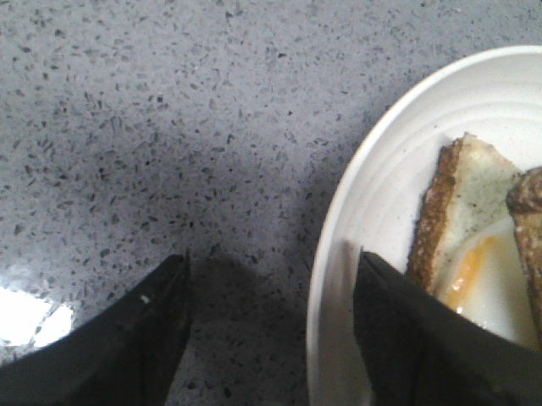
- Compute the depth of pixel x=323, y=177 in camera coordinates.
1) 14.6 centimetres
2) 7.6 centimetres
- 1
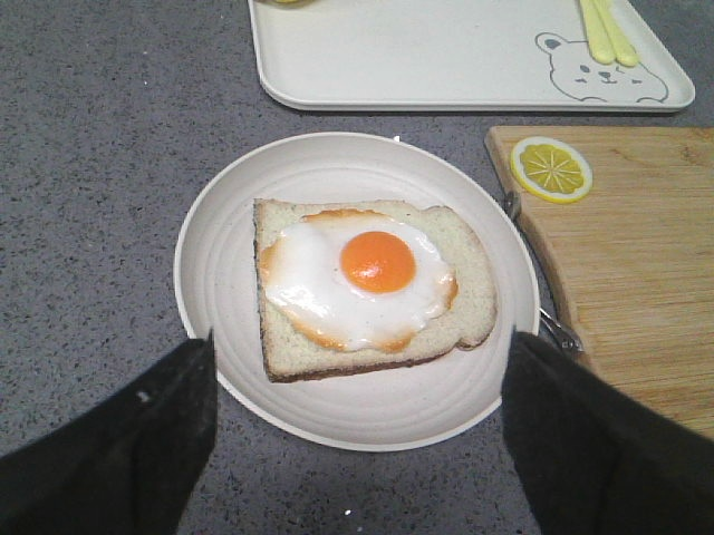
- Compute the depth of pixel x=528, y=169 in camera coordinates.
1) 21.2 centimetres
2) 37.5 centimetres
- 2
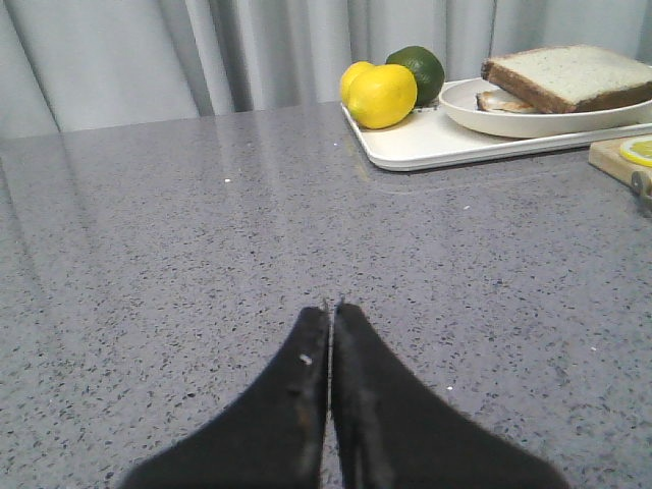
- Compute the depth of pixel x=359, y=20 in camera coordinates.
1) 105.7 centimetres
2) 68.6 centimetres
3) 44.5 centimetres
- 2
